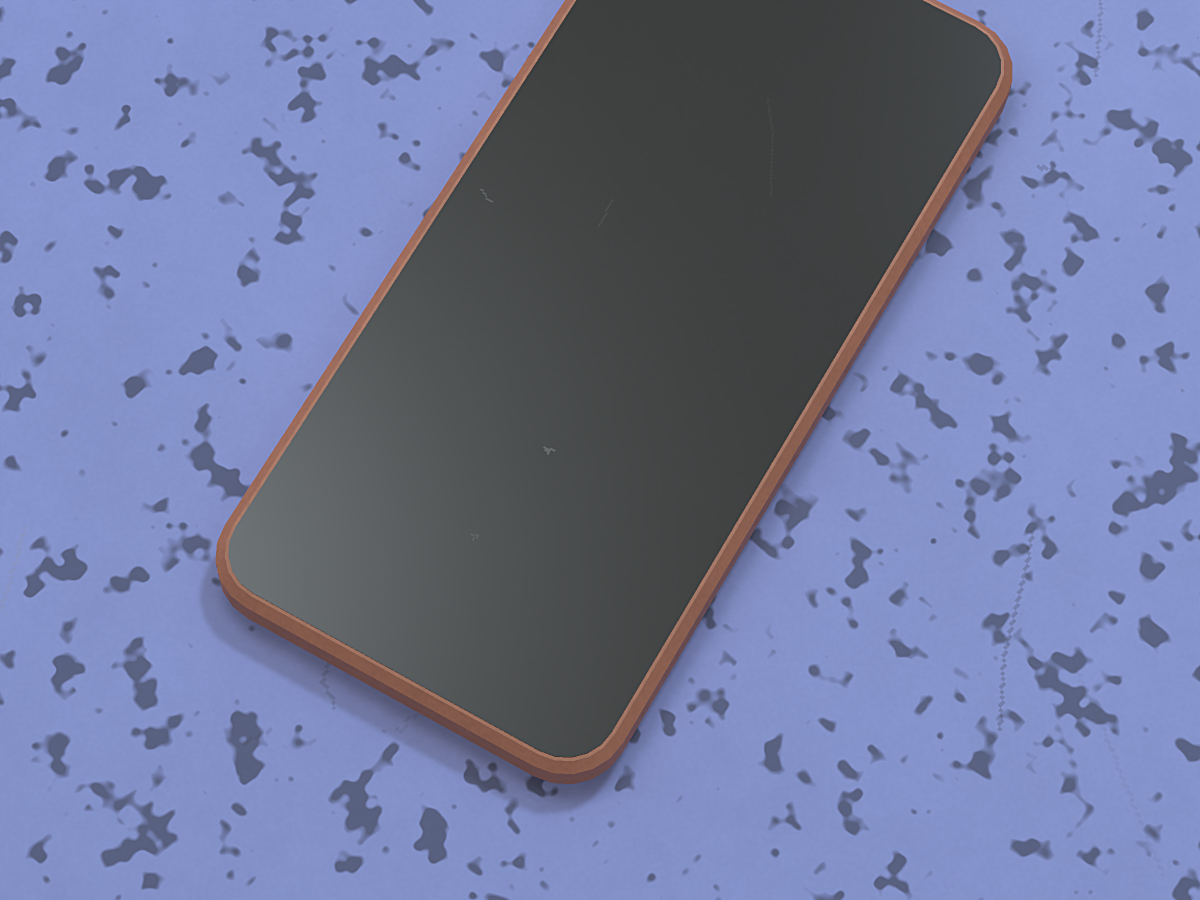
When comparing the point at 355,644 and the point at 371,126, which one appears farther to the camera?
the point at 371,126

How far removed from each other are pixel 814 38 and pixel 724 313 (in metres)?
0.05

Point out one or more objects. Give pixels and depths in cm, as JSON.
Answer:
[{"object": "phone", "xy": [608, 357], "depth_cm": 59.8}]

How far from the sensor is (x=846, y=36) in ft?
2.03

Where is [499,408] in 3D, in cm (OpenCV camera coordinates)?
(-1.5, -0.6, 59.4)

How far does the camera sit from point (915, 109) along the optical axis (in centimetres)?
61.4

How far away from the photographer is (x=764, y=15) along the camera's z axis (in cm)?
62.0

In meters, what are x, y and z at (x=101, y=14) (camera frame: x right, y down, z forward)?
(-0.080, -0.070, 0.627)

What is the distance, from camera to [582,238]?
60.5cm

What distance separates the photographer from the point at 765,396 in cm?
59.6

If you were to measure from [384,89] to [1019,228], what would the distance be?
0.10 m

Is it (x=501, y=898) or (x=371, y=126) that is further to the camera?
(x=371, y=126)

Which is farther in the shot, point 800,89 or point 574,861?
point 800,89

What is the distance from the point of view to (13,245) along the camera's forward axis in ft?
2.01

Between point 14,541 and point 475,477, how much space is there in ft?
0.23

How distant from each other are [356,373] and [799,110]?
0.268ft

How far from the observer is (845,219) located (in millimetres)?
607

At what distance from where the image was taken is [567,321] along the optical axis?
60.0 centimetres
